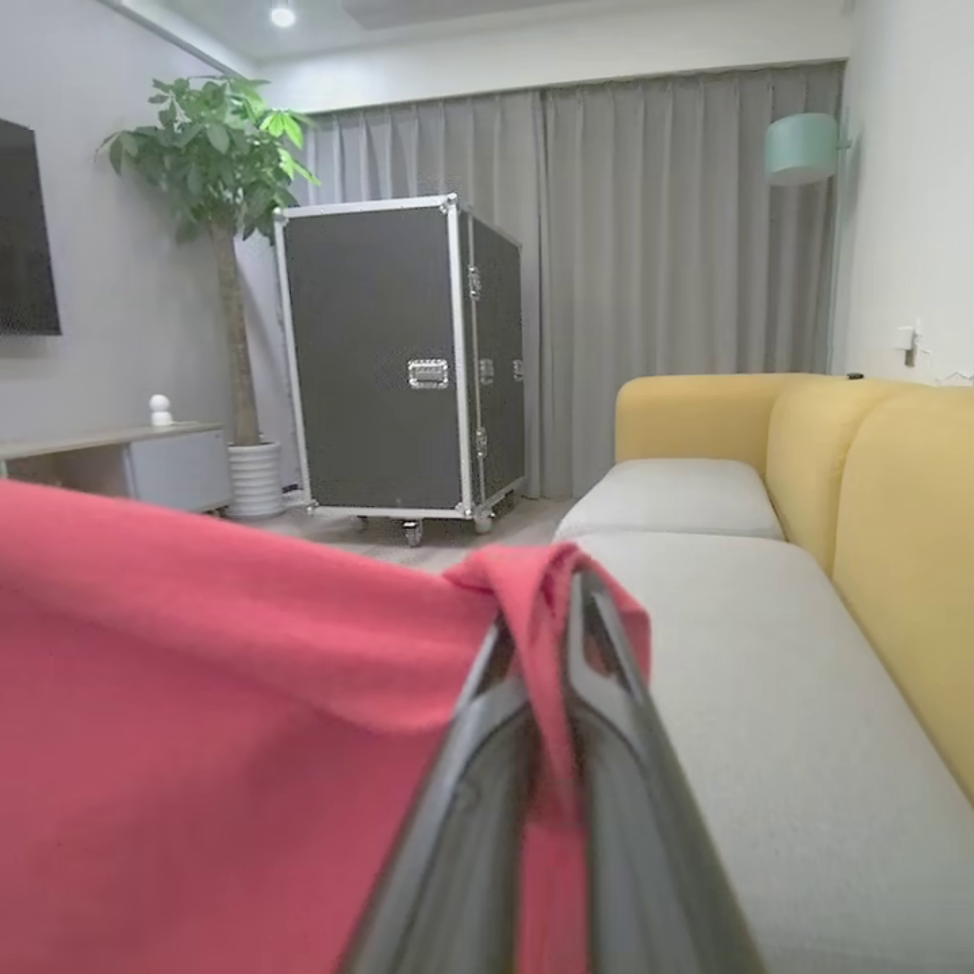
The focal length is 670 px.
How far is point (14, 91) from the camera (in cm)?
220.7
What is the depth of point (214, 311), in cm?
327.7
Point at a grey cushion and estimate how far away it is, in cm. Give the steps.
Location: (694, 502)
Edge pixels: (582, 499), (767, 499)
Size in the image = 767 - 582 = 185 px
Actual size ~ 51.8 cm
Distance = focal length * actual size / size in the image = 670 * 51.8 / 185 = 187.6 cm
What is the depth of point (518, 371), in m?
3.238
